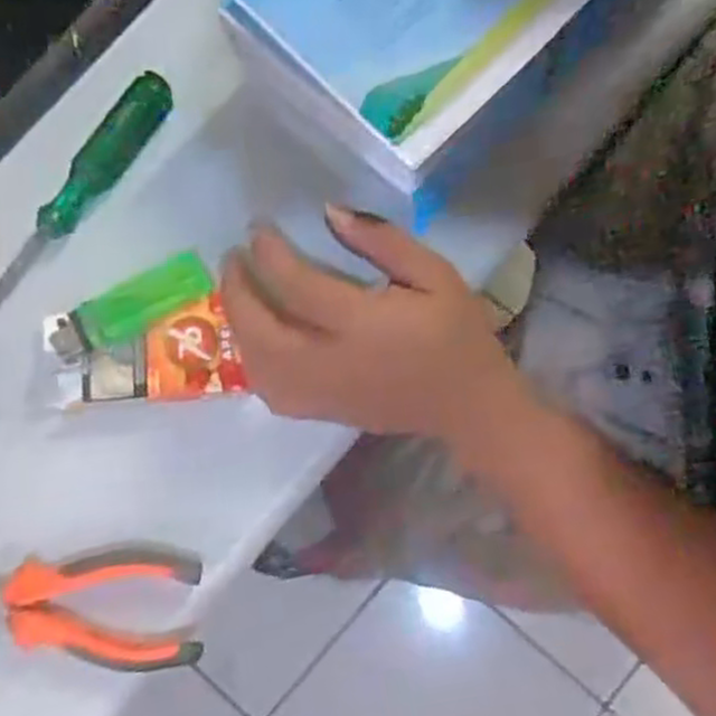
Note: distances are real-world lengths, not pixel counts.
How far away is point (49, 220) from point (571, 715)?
3.093ft

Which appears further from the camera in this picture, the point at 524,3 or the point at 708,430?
the point at 708,430

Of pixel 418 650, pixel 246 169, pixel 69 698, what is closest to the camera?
pixel 69 698

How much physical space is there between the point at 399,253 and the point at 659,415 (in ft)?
0.701

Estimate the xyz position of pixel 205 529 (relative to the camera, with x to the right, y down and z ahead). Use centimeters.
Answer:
(-7.9, 8.9, 43.7)

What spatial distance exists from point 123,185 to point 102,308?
0.275 feet

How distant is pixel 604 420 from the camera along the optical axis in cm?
51.2

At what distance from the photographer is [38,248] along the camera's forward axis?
0.453 m

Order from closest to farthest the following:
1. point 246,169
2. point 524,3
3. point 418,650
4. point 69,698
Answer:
1. point 524,3
2. point 69,698
3. point 246,169
4. point 418,650

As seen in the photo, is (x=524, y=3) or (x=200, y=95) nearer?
(x=524, y=3)

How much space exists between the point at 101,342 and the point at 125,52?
0.175 metres

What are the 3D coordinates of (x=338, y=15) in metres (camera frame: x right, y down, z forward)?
(-0.009, -0.157, 0.381)

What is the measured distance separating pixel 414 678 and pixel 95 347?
835mm

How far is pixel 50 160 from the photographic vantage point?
46.4cm

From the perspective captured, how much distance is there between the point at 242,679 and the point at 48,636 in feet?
2.382

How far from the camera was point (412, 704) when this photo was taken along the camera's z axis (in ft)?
3.592

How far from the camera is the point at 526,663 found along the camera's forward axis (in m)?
1.103

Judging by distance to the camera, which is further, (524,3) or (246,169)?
(246,169)

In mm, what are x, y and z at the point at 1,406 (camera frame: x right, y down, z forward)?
(-188, 26, 446)

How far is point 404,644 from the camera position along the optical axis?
1116mm

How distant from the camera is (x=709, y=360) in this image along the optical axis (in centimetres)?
50.3

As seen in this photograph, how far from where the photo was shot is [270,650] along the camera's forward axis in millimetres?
1099

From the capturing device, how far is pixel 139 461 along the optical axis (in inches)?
17.40
